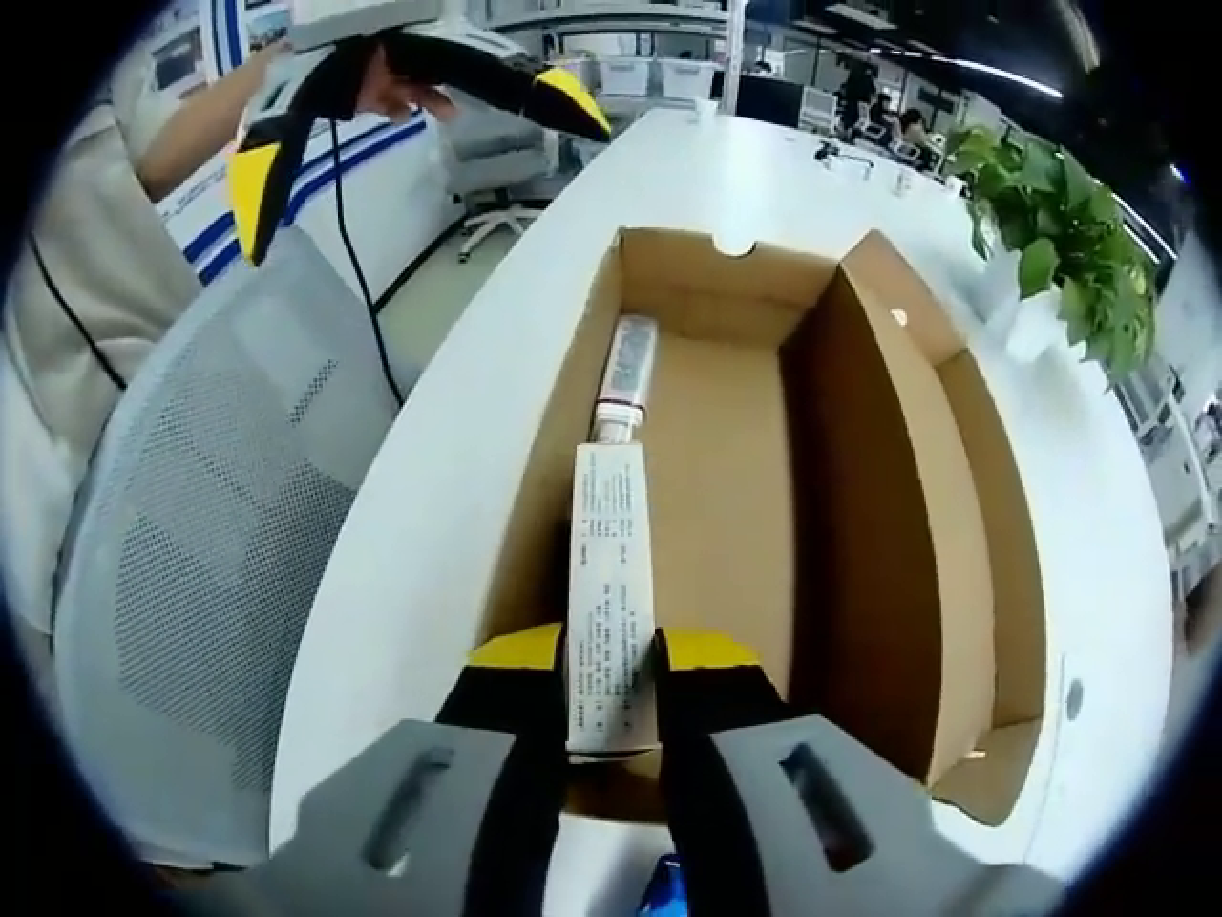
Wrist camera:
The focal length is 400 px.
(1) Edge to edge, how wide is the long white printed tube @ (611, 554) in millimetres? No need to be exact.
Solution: The real-world width of the long white printed tube @ (611, 554) is close to 26mm.
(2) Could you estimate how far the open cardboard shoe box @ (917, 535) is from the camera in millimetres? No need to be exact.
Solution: The open cardboard shoe box @ (917, 535) has a depth from the camera of 124mm.
